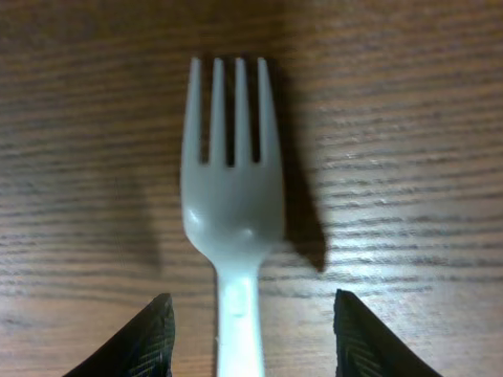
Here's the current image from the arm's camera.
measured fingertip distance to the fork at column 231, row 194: 3.4 cm.
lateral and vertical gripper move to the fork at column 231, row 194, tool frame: Left by 0.4 cm, then up by 3.3 cm.
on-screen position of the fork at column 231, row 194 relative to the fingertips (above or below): Above.
